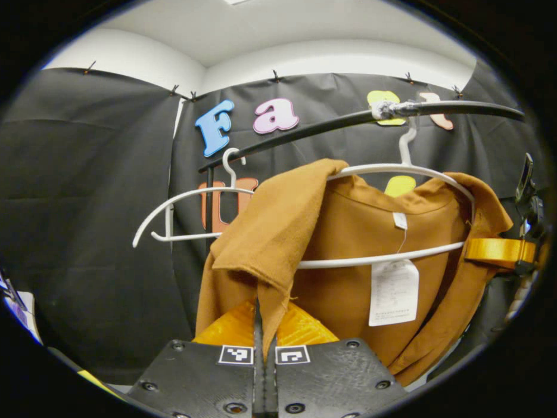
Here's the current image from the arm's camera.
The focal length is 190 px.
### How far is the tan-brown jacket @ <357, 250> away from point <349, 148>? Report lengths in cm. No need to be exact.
That's roughly 69 cm.

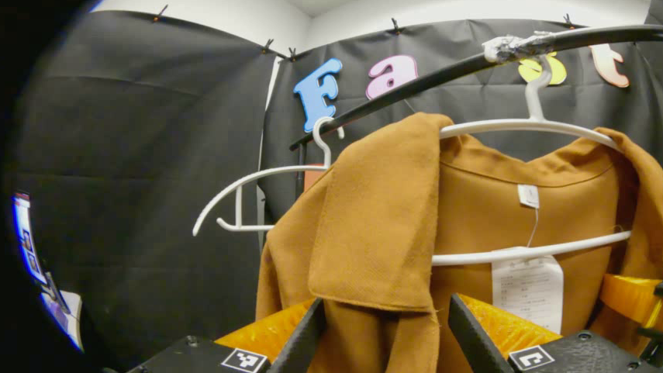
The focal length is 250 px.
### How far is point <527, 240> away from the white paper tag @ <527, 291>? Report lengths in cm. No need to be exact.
That's roughly 4 cm.

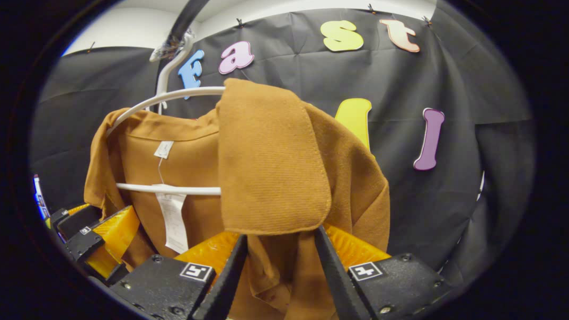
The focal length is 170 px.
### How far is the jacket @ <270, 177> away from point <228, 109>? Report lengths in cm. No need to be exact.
That's roughly 6 cm.

